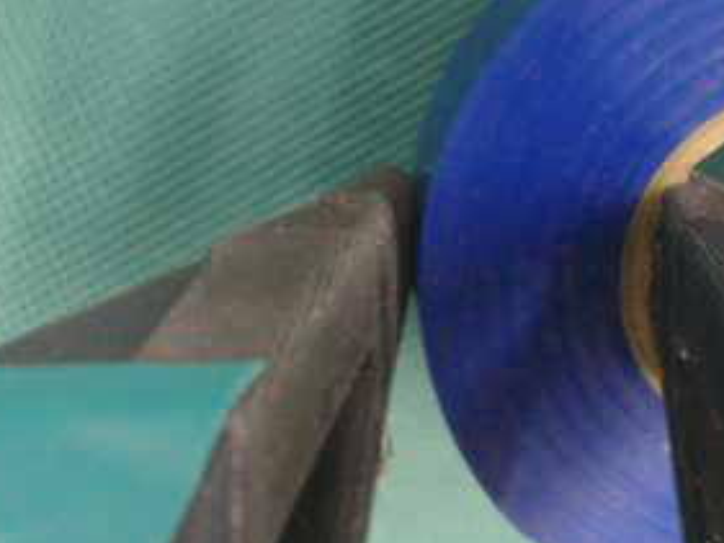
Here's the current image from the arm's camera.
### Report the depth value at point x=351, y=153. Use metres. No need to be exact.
0.18

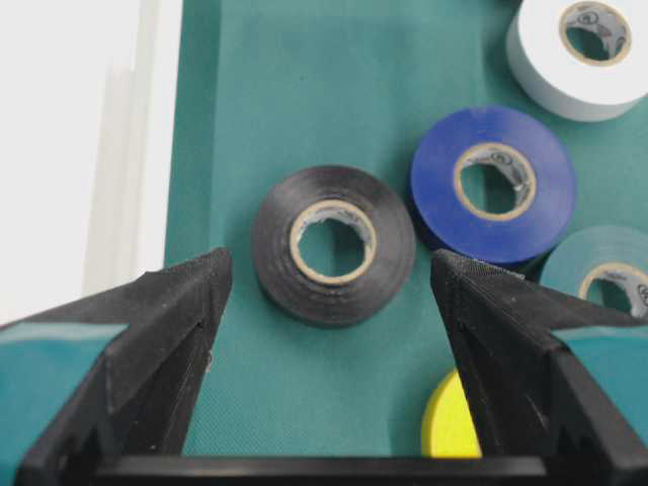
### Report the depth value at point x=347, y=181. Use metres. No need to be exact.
0.28

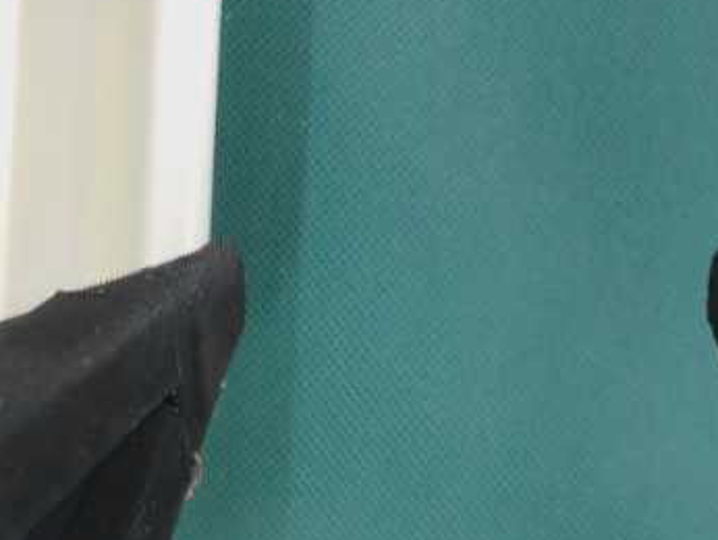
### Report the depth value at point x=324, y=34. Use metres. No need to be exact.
0.24

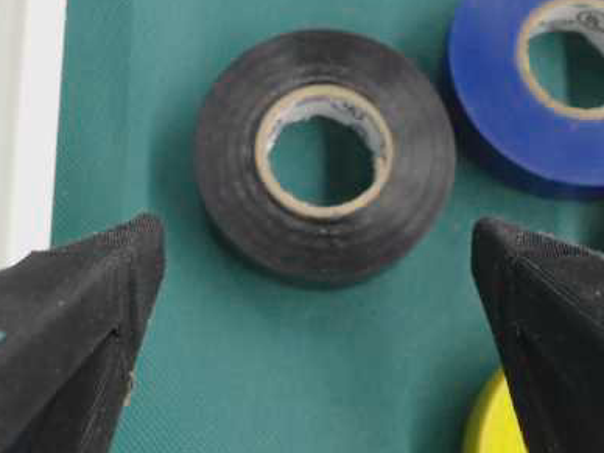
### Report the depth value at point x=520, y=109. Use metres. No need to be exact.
0.27

